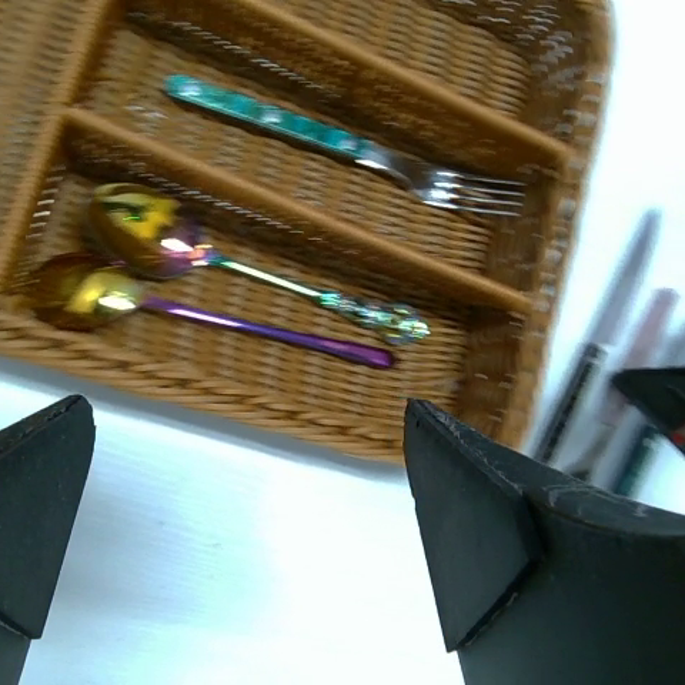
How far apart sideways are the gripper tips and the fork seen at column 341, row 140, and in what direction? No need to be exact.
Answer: right by 0.05 m
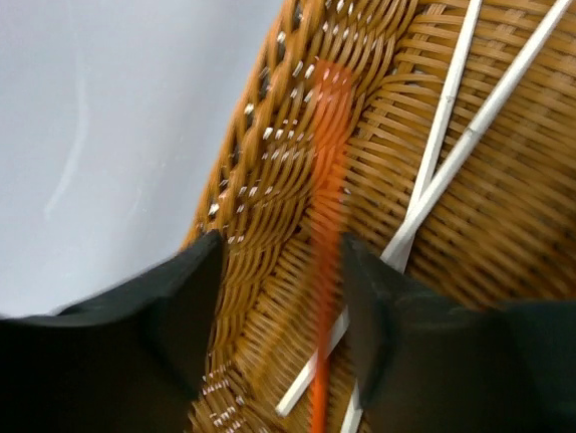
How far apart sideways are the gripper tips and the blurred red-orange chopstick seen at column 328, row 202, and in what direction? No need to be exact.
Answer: right by 0.02 m
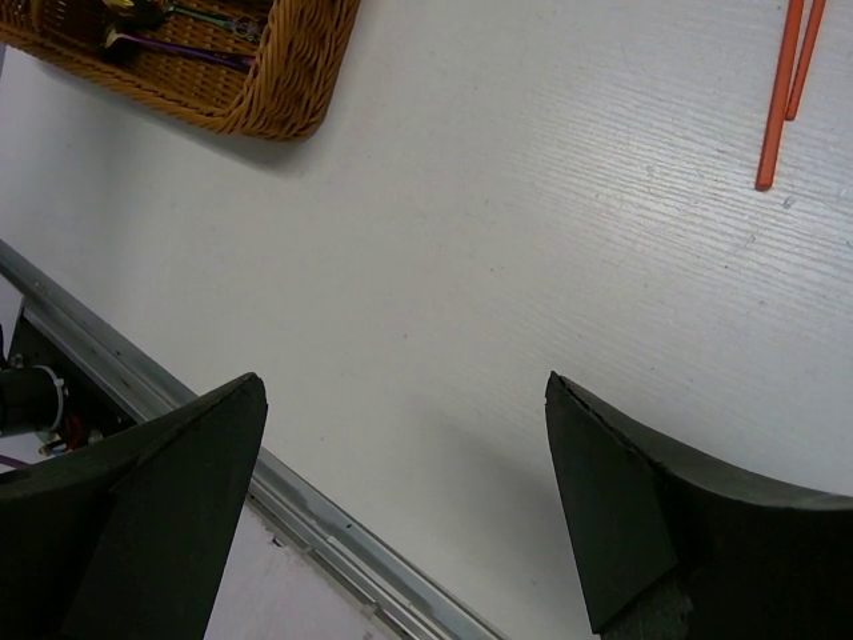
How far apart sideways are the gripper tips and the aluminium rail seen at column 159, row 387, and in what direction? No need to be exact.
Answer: left by 0.23 m
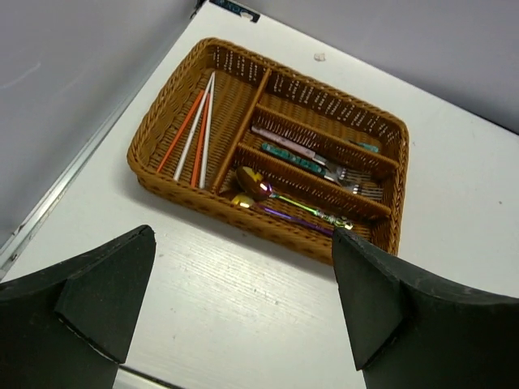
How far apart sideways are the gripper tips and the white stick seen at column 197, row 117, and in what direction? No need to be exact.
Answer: left by 0.09 m
